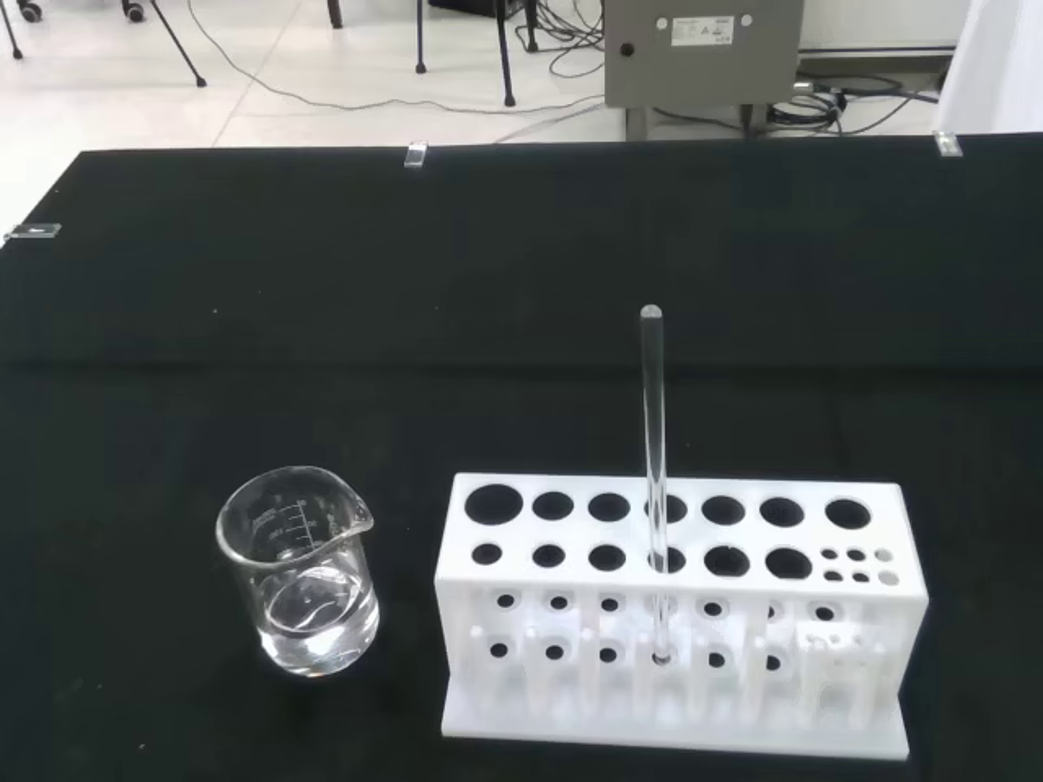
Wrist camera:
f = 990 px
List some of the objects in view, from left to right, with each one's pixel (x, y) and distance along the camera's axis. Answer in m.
clear glass beaker: [290, 536]; 0.552 m
black cable: [572, 36]; 3.048 m
glass stirring rod: [651, 316]; 0.361 m
grey metal box: [670, 54]; 2.354 m
white test tube rack: [787, 616]; 0.481 m
black cable: [828, 111]; 2.605 m

